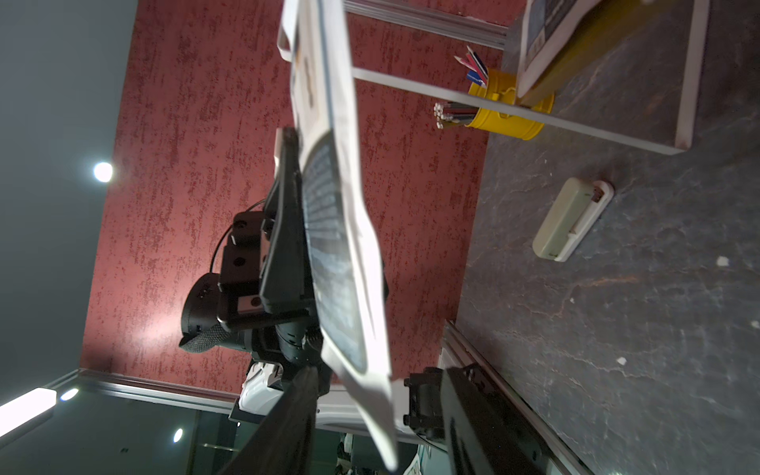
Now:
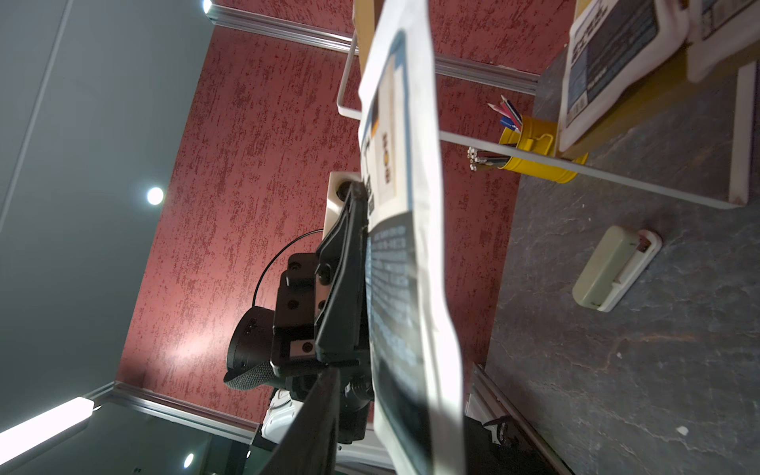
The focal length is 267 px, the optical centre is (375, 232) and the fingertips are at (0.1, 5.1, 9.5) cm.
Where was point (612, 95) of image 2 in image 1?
[567, 29]
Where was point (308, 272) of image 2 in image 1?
[254, 229]
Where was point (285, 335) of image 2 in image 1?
[232, 291]
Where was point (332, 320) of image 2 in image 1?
[274, 269]
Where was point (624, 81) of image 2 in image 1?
[579, 11]
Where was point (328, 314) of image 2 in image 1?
[270, 264]
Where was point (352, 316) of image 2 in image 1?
[294, 265]
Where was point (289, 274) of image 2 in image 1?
[234, 232]
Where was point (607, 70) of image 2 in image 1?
[564, 2]
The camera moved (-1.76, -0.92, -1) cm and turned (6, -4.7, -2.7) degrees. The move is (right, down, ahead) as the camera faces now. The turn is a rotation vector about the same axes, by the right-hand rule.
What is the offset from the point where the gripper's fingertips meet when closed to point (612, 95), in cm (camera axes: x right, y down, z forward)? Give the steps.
In image 1: (567, 29)
Lens distortion: small, but non-square pixels can throw off triangulation
Depth ≈ 16.9 cm
Right of the camera ≈ 15.1 cm
Down from the camera ≈ -8.1 cm
From the fingertips = (right, down, depth) − fingertips = (15.1, -8.1, 16.9) − (0.1, 5.1, 9.5) = (15.0, -13.2, 7.4) cm
If I closed now, would that point be between the fingertips? no
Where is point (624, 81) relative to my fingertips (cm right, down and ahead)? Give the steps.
In image 1: (579, 11)
Lens distortion: small, but non-square pixels can throw off triangulation
Depth ≈ 16.0 cm
Right of the camera ≈ 15.0 cm
Down from the camera ≈ -8.5 cm
From the fingertips = (right, down, depth) − fingertips = (15.0, -8.5, 16.0) − (0.1, 5.1, 9.5) = (14.9, -13.6, 6.5) cm
If I closed now, would that point be between the fingertips? no
